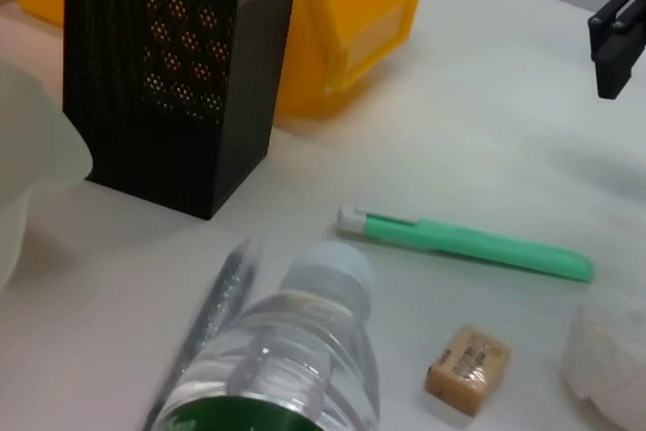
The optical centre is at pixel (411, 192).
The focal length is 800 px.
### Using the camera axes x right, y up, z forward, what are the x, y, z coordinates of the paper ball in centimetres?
(8.1, -6.0, 28.9)

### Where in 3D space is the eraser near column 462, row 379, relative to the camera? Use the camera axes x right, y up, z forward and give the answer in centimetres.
(1.9, -6.9, 29.5)

